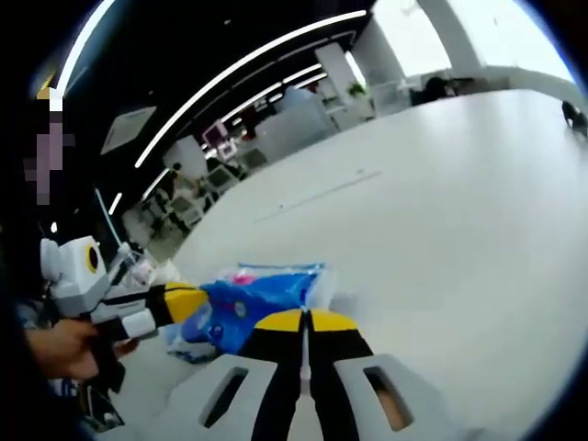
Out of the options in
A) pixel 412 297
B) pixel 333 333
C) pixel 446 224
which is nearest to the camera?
pixel 333 333

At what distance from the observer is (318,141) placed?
1012 mm

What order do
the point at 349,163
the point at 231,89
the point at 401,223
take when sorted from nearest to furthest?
the point at 401,223
the point at 349,163
the point at 231,89

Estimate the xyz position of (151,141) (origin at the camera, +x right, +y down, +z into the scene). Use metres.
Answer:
(-3.609, -1.977, 3.273)

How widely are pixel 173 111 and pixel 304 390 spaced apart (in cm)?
480.8

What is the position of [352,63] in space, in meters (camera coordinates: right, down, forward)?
(1.385, -4.509, 3.979)

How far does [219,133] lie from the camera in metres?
2.902

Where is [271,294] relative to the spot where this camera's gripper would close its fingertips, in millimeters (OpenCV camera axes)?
(-37, 1, 21)

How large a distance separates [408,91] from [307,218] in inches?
102.00

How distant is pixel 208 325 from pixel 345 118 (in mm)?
3011

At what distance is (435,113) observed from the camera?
51.8cm

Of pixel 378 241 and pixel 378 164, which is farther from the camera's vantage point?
pixel 378 164

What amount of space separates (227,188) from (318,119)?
2.220m

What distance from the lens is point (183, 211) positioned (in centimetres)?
253.9

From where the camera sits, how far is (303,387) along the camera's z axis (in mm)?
125

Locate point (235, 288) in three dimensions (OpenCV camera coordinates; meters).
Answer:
(-0.060, 0.057, 0.161)

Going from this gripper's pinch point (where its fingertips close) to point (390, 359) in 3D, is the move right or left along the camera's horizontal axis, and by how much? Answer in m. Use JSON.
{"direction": "right", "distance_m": 0.020}

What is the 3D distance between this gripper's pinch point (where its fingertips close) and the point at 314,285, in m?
0.020

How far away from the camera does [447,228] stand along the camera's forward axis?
179 millimetres

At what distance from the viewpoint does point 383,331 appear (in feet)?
0.453

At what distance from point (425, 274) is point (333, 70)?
5.483 meters

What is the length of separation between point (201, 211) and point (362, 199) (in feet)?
9.021

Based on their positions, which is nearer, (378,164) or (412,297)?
(412,297)

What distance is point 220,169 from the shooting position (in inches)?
100.58

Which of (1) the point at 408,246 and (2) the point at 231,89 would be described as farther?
(2) the point at 231,89

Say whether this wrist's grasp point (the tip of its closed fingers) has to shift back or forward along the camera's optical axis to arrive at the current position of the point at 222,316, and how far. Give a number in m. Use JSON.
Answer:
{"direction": "forward", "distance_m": 0.041}

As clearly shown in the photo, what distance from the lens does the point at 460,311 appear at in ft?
0.358
